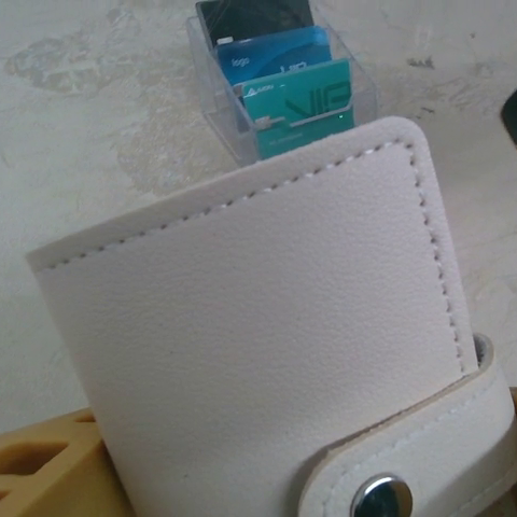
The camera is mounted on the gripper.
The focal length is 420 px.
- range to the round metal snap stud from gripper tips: 3 centimeters
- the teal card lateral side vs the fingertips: Left
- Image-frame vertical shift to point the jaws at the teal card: Up
